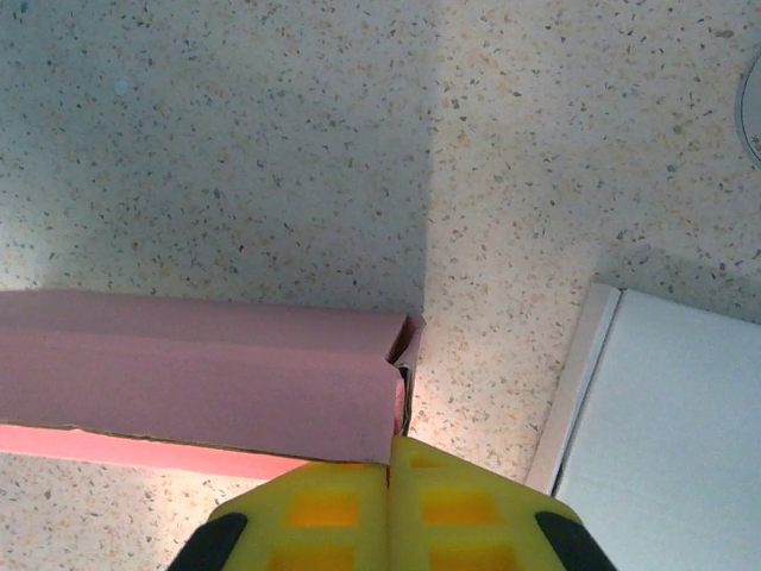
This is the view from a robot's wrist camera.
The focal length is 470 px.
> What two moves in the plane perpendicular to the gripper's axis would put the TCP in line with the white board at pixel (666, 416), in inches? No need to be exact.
Right: 5 in and down: 2 in.
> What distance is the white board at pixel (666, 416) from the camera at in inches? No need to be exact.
7 in.
